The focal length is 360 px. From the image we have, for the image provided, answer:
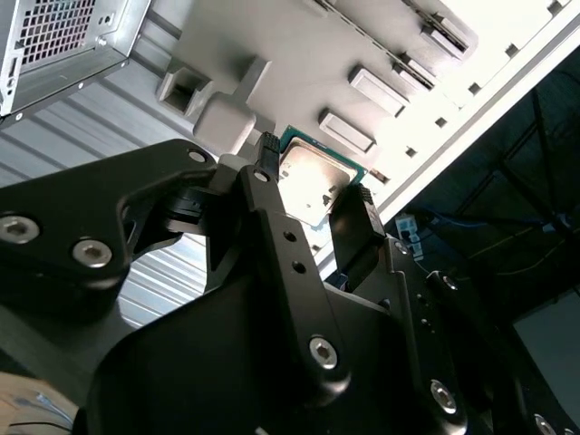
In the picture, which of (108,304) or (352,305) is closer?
(108,304)

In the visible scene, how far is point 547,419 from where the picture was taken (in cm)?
8.2

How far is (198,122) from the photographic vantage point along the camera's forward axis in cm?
20.9

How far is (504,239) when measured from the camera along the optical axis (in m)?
1.434

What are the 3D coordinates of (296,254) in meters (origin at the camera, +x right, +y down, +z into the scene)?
(0.002, 0.009, 0.085)

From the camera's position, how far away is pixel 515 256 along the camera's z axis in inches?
58.57

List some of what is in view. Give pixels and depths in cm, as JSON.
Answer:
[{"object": "cpu", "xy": [318, 180], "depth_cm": 14.9}]

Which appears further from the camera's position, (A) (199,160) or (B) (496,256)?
(B) (496,256)

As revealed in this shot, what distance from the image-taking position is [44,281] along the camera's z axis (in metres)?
0.059

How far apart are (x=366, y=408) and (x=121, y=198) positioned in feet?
0.218

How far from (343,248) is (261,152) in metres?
0.049

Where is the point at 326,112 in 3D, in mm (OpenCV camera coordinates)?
(35, -97, 336)

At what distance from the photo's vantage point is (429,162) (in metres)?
0.377

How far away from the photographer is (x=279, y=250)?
0.082m

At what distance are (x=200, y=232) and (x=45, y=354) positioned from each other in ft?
0.184

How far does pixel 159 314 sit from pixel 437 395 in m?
0.529

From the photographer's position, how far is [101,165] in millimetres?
84
